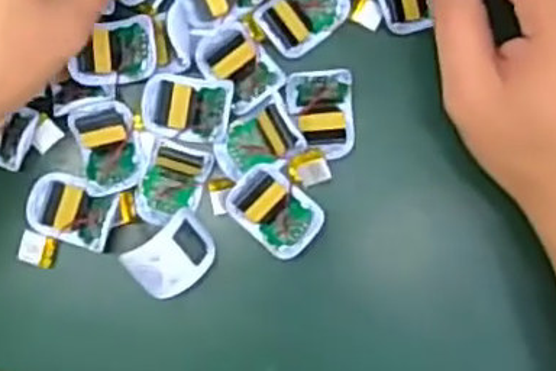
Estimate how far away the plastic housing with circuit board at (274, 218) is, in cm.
41.8
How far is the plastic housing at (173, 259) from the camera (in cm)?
41.3
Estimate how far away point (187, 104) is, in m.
0.419
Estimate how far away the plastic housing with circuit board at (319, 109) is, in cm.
41.6
